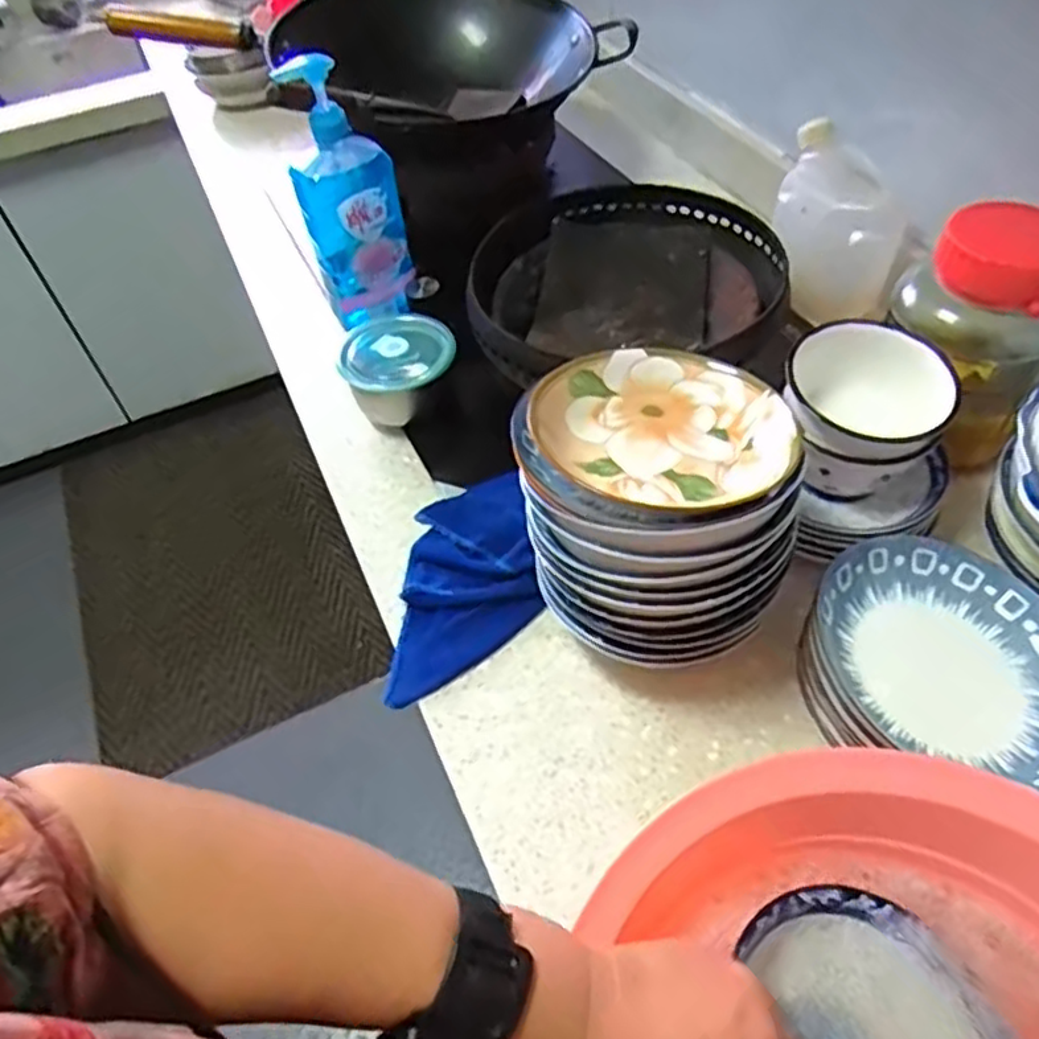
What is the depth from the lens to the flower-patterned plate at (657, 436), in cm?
52.7
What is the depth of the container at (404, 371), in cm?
79.0
